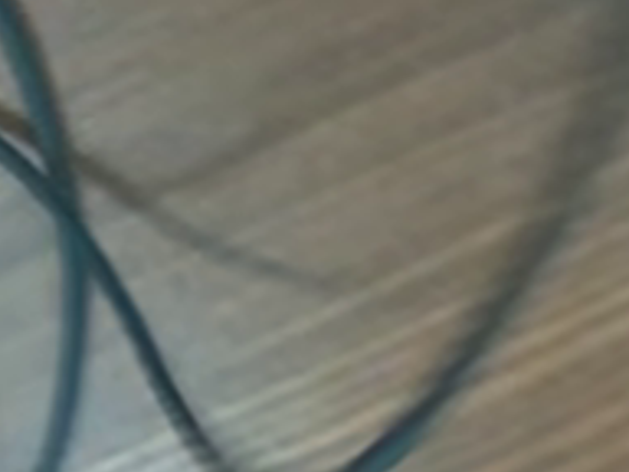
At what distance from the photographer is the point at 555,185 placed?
207 millimetres

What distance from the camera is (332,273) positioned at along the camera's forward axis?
0.700 ft

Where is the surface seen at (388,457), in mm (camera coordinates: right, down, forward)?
(16, 47, 230)

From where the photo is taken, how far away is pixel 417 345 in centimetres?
22.0

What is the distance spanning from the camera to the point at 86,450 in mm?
228

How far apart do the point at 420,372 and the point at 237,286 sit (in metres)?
0.042

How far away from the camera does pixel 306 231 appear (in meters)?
0.210

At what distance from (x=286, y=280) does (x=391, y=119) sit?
39 mm

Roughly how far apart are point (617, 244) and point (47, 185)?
0.113m

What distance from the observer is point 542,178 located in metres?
0.206

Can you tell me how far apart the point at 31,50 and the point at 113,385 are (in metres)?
0.071

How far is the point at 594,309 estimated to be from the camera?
0.713ft

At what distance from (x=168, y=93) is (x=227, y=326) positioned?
50 mm

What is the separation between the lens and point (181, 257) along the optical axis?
0.694 ft

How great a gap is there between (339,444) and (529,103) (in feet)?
0.270

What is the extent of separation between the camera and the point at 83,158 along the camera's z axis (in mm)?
203

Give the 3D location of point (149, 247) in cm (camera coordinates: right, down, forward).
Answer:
(-3.3, 0.2, 21.1)

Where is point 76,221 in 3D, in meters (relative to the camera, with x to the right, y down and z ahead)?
(-0.047, -0.003, 0.208)
